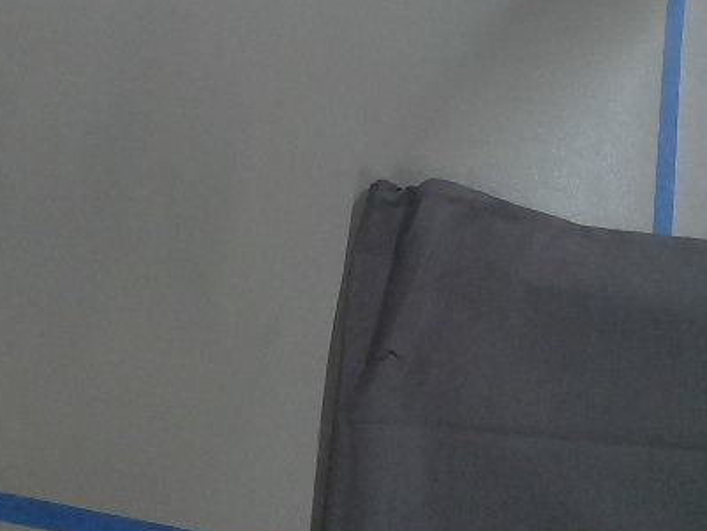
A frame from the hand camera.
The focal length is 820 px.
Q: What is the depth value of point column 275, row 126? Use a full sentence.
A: The range from the camera to point column 275, row 126 is 375 mm.
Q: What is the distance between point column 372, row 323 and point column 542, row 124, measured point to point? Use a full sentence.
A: In the real scene, point column 372, row 323 and point column 542, row 124 are separated by 135 mm, point to point.
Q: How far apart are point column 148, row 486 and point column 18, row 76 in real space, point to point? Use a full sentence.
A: Going straight from point column 148, row 486 to point column 18, row 76 covers 186 mm.
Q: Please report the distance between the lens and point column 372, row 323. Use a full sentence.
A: As far as I can tell, point column 372, row 323 is 356 mm from the camera.
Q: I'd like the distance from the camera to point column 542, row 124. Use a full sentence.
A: Looking through the camera, point column 542, row 124 is about 403 mm away.
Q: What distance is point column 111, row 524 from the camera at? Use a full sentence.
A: The z-distance from the camera to point column 111, row 524 is 314 mm.
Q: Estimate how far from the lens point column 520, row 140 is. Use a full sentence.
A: As far as I can tell, point column 520, row 140 is 398 mm from the camera.
